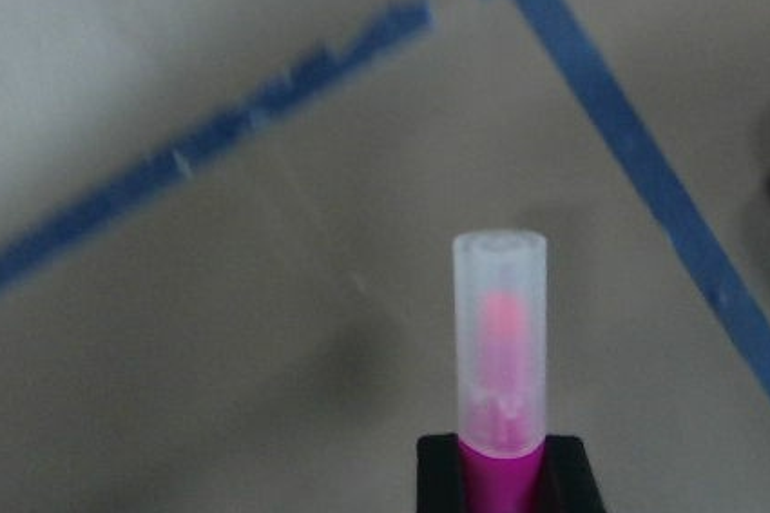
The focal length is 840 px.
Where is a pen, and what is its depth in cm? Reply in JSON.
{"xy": [499, 265], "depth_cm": 14.4}
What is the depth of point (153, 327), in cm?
21.3
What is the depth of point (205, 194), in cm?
20.5
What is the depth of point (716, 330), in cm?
21.3
